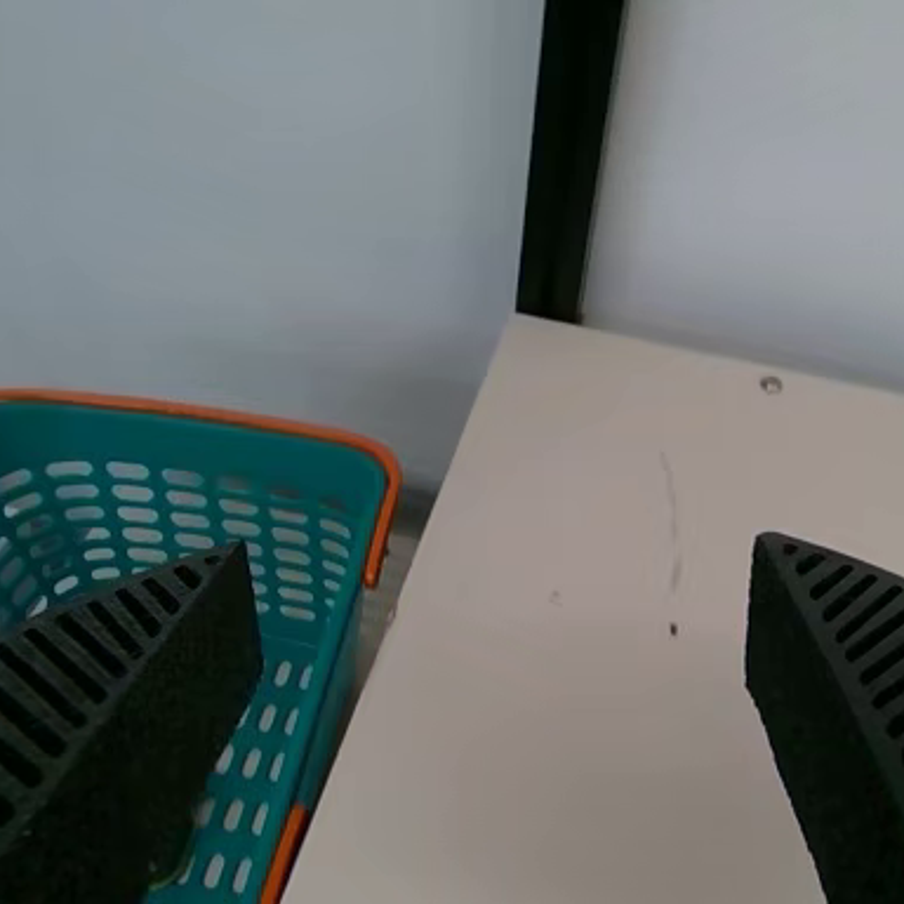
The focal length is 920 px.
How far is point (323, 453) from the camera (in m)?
0.551
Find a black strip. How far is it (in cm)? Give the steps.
Position in the image: (592, 57)
Opposite edges: (532, 152), (602, 162)
Apparent span = √((602 - 532)² + (162 - 152)²) = 71 px
True span ≈ 3.9 cm
Distance = focal length · true span / apparent span = 920 · 3.9 / 71 = 50.5 cm
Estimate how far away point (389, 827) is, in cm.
35.5
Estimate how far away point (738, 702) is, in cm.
41.1
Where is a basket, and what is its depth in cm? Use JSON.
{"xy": [5, 500], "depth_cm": 56.1}
